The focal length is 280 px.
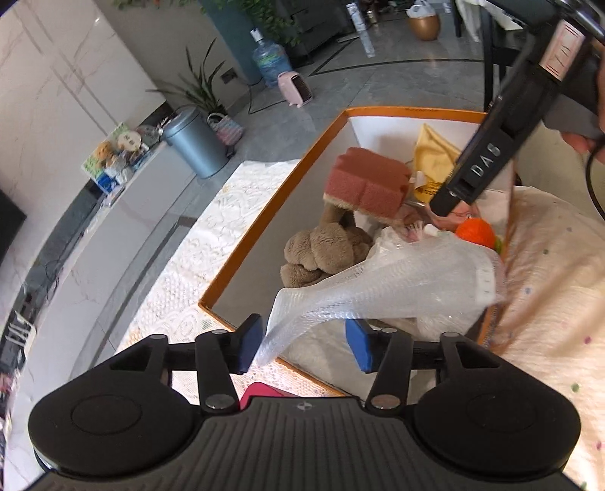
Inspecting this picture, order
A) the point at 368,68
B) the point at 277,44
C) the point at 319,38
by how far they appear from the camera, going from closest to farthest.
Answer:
the point at 368,68
the point at 277,44
the point at 319,38

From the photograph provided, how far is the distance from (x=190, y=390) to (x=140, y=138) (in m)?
1.66

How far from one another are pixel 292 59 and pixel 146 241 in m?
1.97

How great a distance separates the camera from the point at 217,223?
407mm

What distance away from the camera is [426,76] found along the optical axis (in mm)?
1200

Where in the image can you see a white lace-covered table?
[197, 264]

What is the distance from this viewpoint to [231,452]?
0.150 feet

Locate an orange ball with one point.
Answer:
(474,232)

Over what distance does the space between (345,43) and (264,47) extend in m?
0.97

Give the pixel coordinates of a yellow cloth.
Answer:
(431, 150)

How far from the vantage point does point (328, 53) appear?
82.44 inches

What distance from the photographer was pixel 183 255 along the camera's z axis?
0.40 m

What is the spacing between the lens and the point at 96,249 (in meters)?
1.20

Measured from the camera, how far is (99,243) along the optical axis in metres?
1.21

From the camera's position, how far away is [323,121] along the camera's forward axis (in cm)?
130.0

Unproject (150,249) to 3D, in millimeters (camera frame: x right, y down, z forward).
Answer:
(-840, -41, 1361)

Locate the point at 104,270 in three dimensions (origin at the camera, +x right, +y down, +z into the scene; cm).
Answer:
(-109.9, 8.0, 125.6)

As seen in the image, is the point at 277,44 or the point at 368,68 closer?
the point at 368,68

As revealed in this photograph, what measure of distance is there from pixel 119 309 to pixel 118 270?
253mm

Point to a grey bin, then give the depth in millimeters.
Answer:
[197, 143], 1335 millimeters

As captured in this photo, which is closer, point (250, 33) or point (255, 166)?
point (255, 166)

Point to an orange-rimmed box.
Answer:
(275, 233)

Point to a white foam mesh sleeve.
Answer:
(378,279)
